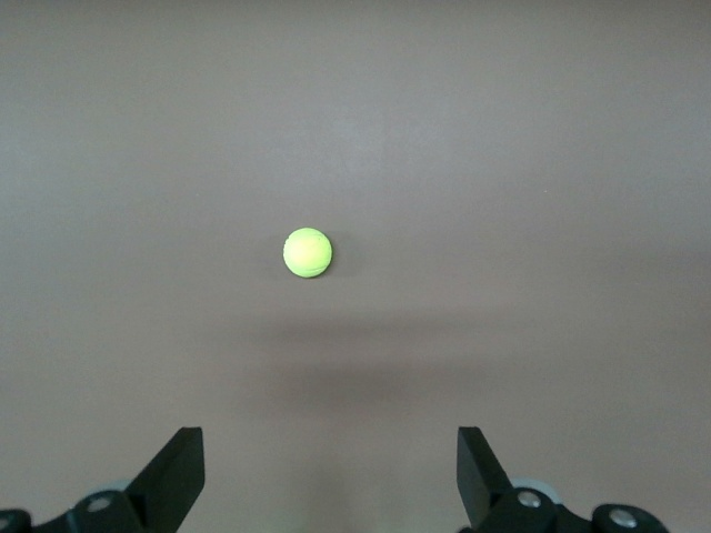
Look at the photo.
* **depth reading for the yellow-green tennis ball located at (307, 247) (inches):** 22.5
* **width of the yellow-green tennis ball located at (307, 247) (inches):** 2.5
